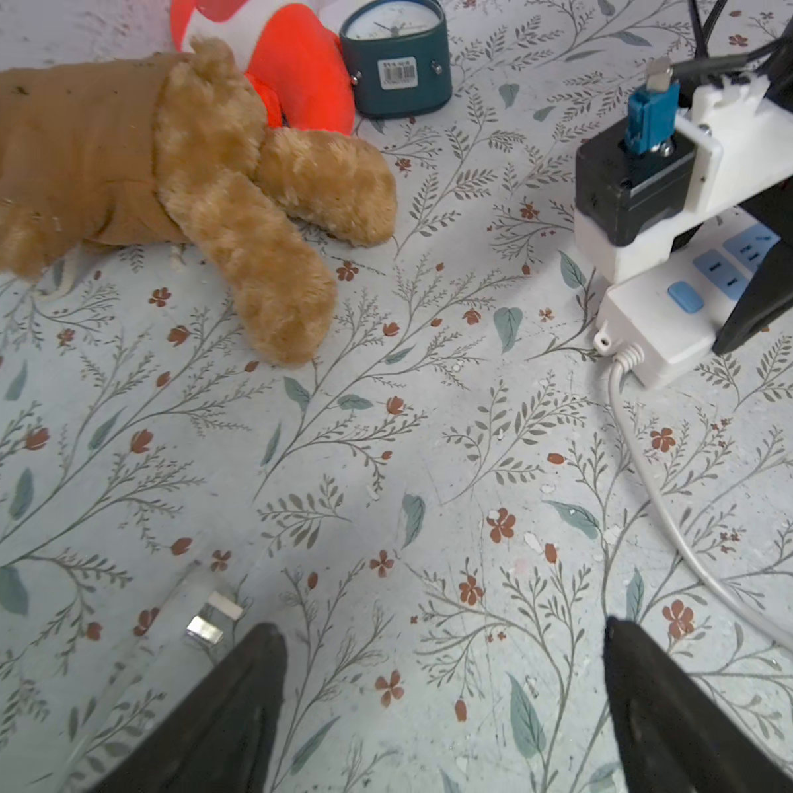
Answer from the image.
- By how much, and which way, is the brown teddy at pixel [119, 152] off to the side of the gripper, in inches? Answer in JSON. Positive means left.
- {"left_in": 7.5}
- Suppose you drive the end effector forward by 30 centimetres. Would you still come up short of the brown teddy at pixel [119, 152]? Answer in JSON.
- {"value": false}
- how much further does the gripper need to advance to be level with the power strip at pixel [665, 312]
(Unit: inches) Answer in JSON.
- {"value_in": 7.2}
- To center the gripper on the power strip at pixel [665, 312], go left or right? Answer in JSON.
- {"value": "right"}
